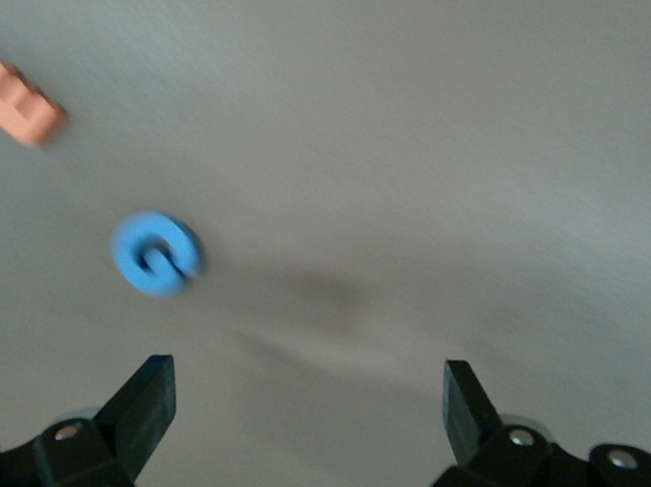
The orange letter at x=15, y=99 doesn't move. Which way, right or left, does the blue letter at x=159, y=254 need to travel in the image to reach it?
=> left
Is the blue letter at x=159, y=254 narrow enough to fit in the gripper, which opens to 6.1 cm? Yes or no?
=> yes
Does the blue letter at x=159, y=254 need to move down or up in the image so that it reaches the orange letter at x=15, y=99?
=> up
